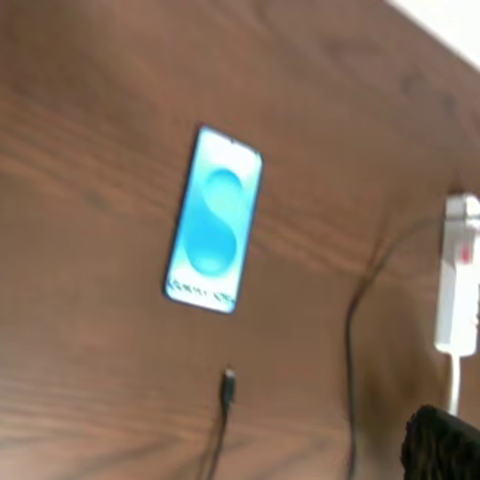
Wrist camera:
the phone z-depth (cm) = 42.8
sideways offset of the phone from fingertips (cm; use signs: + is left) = -2.8
